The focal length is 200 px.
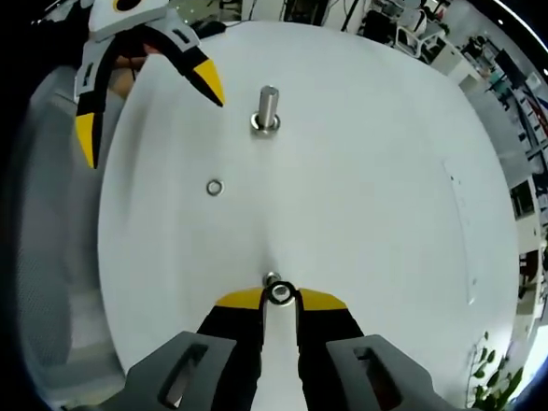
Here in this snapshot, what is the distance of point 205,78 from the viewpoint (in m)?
0.147

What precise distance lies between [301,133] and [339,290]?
0.644 ft

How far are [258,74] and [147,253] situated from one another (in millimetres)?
304

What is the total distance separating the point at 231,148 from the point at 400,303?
29.3cm

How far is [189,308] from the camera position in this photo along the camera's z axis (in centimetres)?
17.1

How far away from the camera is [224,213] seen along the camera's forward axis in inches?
8.01

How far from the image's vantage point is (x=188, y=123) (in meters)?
0.230

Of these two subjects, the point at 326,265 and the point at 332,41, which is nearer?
the point at 326,265

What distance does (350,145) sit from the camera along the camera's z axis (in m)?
0.250

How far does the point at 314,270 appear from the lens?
19.7cm

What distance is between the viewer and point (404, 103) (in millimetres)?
309

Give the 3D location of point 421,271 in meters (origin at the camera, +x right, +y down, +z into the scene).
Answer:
(0.208, 0.093, 0.211)

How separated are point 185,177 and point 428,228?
0.341 m

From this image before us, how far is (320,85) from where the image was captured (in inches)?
11.03

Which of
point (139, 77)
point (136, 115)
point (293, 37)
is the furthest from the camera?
point (293, 37)

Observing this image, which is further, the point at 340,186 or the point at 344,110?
the point at 344,110

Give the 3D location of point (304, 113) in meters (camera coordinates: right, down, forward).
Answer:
(0.044, -0.129, 0.255)

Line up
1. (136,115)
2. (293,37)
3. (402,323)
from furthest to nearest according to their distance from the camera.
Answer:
(293,37), (136,115), (402,323)

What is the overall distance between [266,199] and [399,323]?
23.8 cm

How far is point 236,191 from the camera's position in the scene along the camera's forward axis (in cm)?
21.2

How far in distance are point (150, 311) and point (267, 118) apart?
0.253 meters

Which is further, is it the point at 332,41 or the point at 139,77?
the point at 332,41

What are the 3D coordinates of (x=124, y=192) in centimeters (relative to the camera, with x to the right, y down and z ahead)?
(-18.5, -1.5, 19.4)
